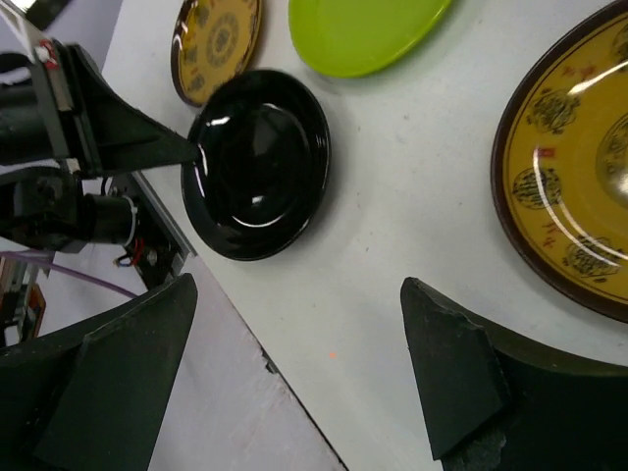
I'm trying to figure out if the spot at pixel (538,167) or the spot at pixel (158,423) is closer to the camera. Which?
spot at pixel (158,423)

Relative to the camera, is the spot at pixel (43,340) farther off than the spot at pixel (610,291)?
No.

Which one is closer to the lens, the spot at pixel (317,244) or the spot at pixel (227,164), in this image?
spot at pixel (317,244)

